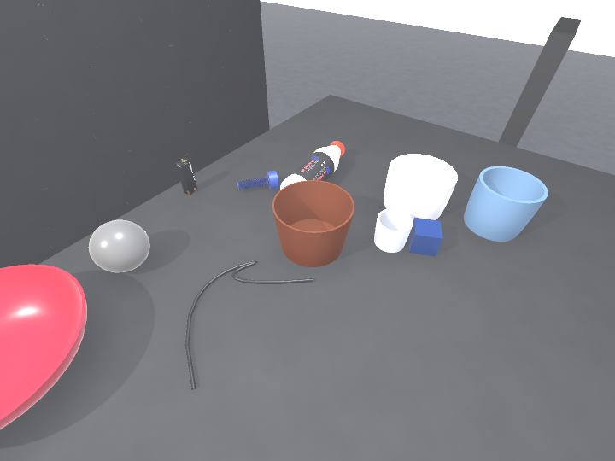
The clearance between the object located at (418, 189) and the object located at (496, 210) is 26 millimeters.
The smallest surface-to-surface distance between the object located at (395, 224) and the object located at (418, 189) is 28 millimeters.
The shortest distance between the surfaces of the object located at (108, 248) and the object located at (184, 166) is 120 millimeters.
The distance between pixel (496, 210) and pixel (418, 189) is 107 millimeters.
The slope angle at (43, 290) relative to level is 50 degrees.
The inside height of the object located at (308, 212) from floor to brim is 66 millimeters.
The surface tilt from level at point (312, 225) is 0 degrees.
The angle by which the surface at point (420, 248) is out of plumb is 0 degrees.
